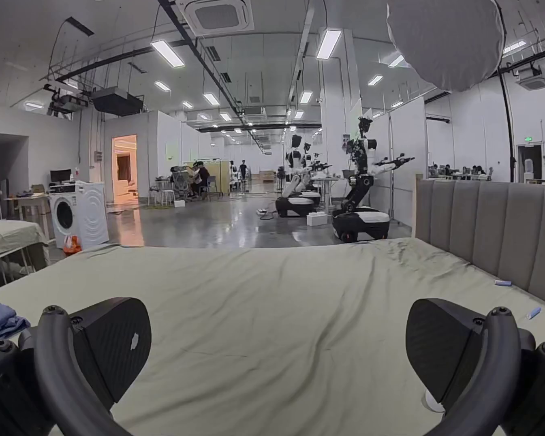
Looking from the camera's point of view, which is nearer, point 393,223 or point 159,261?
point 159,261

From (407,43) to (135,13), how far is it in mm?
6125

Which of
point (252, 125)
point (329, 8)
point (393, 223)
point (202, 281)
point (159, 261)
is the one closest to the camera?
point (202, 281)

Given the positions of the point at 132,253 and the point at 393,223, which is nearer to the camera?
the point at 132,253

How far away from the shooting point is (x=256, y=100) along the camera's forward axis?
28.387 feet

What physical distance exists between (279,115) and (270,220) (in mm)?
5712

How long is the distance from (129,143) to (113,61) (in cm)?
364.2

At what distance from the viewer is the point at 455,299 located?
1.755ft

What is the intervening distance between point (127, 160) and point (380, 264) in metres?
8.493

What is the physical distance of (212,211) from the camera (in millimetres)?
5329

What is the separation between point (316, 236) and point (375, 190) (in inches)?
72.37

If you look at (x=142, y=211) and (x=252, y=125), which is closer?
(x=142, y=211)

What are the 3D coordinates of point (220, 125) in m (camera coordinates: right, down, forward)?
(-1.926, -3.346, 7.855)

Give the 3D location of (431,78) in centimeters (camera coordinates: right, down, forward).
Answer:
(100.3, -84.6, 102.8)

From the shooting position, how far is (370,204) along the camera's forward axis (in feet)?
14.195

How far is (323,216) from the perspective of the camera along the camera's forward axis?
3.614m

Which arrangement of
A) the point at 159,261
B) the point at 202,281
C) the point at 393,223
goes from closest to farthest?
the point at 202,281 < the point at 159,261 < the point at 393,223

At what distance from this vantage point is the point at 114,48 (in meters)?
4.500

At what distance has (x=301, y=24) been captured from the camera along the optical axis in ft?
15.758

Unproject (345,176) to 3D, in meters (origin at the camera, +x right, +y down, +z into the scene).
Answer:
(1.270, -0.719, 3.851)

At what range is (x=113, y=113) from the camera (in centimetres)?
591.1

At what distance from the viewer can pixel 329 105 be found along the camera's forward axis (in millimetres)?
5860

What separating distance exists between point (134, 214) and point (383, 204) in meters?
5.606
